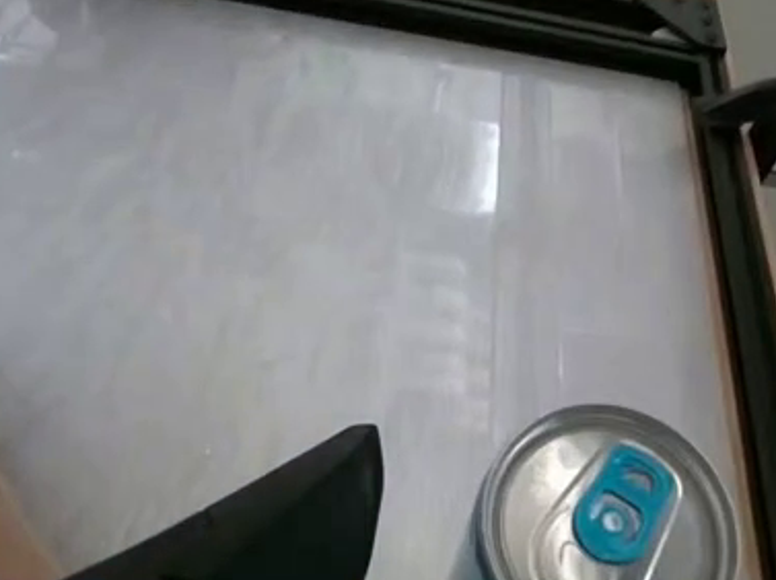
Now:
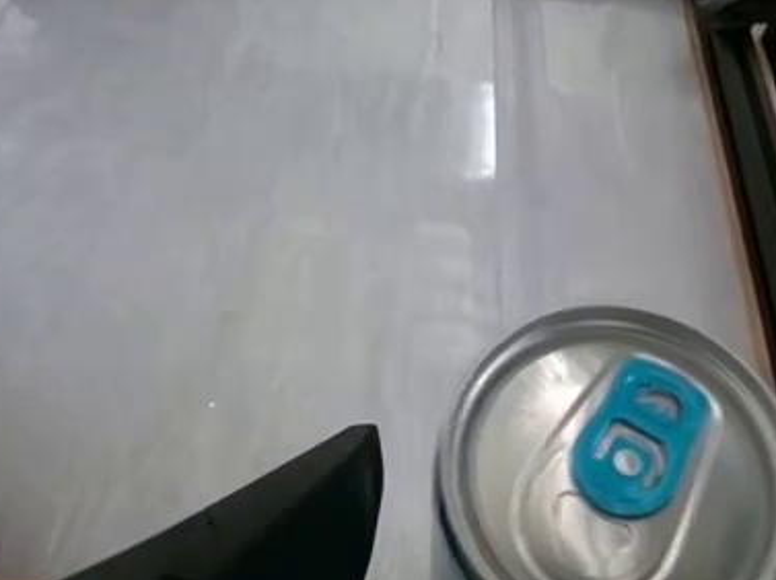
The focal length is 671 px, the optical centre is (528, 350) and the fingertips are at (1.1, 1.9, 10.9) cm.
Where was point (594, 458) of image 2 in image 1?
[589, 518]
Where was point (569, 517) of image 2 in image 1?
[569, 560]
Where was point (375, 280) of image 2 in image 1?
[377, 306]
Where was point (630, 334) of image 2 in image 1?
[620, 425]
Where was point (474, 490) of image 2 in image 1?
[502, 538]
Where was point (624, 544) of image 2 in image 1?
out of view
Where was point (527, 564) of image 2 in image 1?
out of view
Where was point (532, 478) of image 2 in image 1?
[544, 530]
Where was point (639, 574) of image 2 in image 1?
out of view
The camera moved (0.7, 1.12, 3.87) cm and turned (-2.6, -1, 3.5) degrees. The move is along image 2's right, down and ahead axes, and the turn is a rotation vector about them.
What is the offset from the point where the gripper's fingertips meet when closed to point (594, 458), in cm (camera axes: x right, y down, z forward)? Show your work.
Match in image 1: (589, 518)
Lens distortion: small
Without the rotation = (589, 518) rotated by (2.6, 1, -3.5) degrees = (609, 482)
Parallax in y = 482 − 458 = 24 px
Pixels from centre = 482 − 350 = 132 px
Depth = (focal length × move down − pixels from centre × move ahead) ÷ parallax = (671 × 1.12 − 132 × 3.87) ÷ 24 = (751.52 − 510.84) ÷ 24 = 240.68 ÷ 24 = 10.0 cm
Right of the camera = (x − centre x) × depth ÷ focal length = (594 − 528) × 10.0 ÷ 671 = 1.0 cm
Down from the camera = (y − centre y) × depth ÷ focal length = (458 − 350) × 10.0 ÷ 671 = 1.6 cm
From the fingertips = (right, down, depth) − fingertips = (1.0, 1.6, 10.0) − (1.1, 1.9, 10.9) = (-0.1, -0.3, -0.9) cm
If I closed now, would that point be between the fingertips? yes
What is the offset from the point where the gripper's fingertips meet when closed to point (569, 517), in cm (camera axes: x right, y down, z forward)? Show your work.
Match in image 1: (569, 560)
Lens distortion: small
Without the rotation = (569, 560) rotated by (2.6, 1, -3.5) degrees = (592, 524)
Parallax in x = 592 − 569 = 23 px
Pixels from centre = 592 − 528 = 64 px
Depth = (focal length × move right − pixels from centre × move ahead) ÷ parallax = (671 × 0.7 − 64 × 3.87) ÷ 23 = (469.7 − 247.68) ÷ 23 = 222.02 ÷ 23 = 9.7 cm
Right of the camera = (x − centre x) × depth ÷ focal length = (569 − 528) × 9.7 ÷ 671 = 0.6 cm
Down from the camera = (y − centre y) × depth ÷ focal length = (517 − 350) × 9.7 ÷ 671 = 2.4 cm
From the fingertips = (right, down, depth) − fingertips = (0.6, 2.4, 9.7) − (1.1, 1.9, 10.9) = (-0.5, 0.5, -1.2) cm
If I closed now, would that point be between the fingertips? yes
